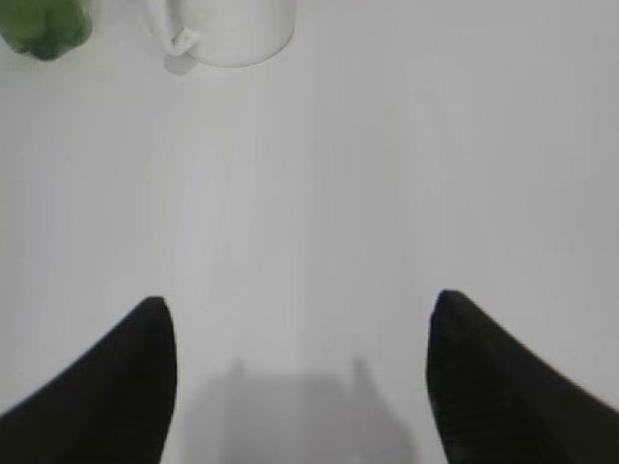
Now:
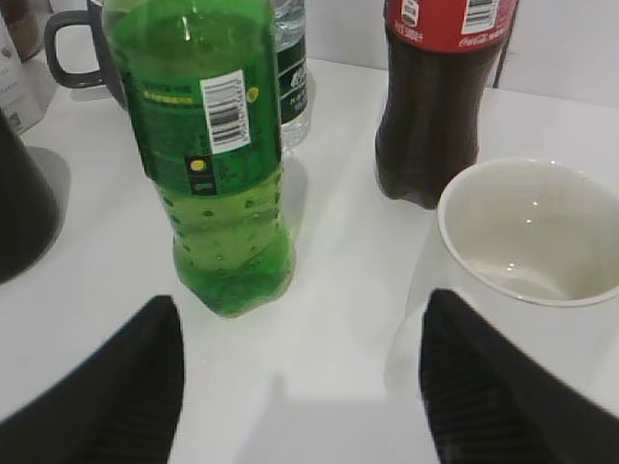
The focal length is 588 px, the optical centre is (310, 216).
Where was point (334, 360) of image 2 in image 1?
[131, 63]
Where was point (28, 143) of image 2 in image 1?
out of view
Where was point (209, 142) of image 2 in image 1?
out of view
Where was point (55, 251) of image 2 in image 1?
out of view
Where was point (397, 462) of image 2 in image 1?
[179, 97]
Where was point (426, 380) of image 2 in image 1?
on the gripper
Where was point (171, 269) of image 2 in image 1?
[0, 48]
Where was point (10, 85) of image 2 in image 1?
out of view
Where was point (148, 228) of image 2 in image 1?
out of view
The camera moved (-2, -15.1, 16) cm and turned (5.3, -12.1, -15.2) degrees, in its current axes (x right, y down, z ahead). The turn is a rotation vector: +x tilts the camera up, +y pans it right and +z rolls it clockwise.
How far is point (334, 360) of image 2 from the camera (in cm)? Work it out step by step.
Same point in image 1: (131, 63)
Lens distortion: small
With the camera's turn undone = (131, 63) rotated by (-5.3, 12.1, 15.2) degrees = (298, 100)
Parallax in y = 100 - 360 = -260 px
Pixels from centre = 100 - 216 = -116 px
Depth = (focal length * move down - pixels from centre * move ahead) / parallax = (588 * (-15.1) - (-116) * 16) / (-260) = (-8878.8 - (-1856)) / (-260) = -7022.8 / (-260) = 27.0 cm
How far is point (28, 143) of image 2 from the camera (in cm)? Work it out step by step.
Same point in image 1: out of view, so can't triangulate
Estimated depth ≈ 40.6 cm
